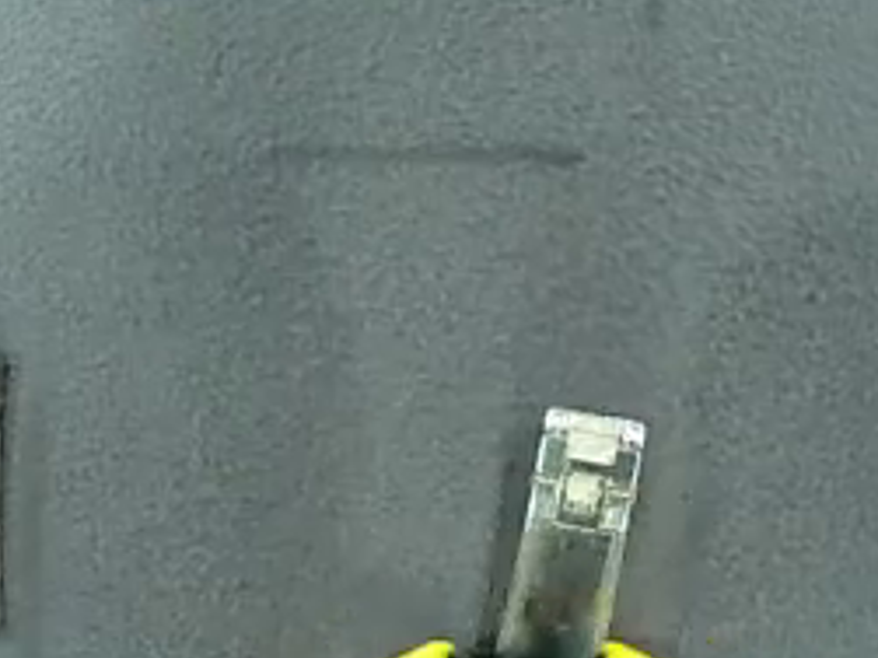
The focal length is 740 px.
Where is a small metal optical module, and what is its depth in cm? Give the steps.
Position in the image: (554, 572)
Endpoints: (513, 583), (612, 604)
Apparent size = √((612 − 513)² + (604 − 583)²) = 101 px
Actual size ≈ 1.5 cm
Depth = focal length × actual size ÷ apparent size = 740 × 1.5 ÷ 101 = 11.0 cm
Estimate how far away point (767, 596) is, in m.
0.107
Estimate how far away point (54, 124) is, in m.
0.115
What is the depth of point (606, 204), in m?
0.111
